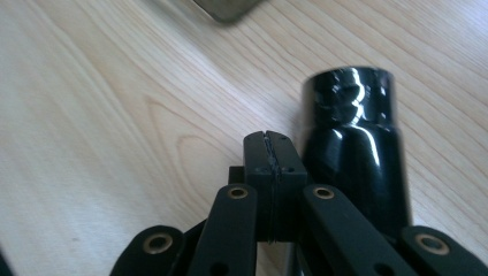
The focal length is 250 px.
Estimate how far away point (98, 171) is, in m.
0.129
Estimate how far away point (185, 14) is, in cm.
15.3
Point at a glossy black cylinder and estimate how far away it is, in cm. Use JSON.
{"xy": [351, 155], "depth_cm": 7.8}
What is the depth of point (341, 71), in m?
0.097
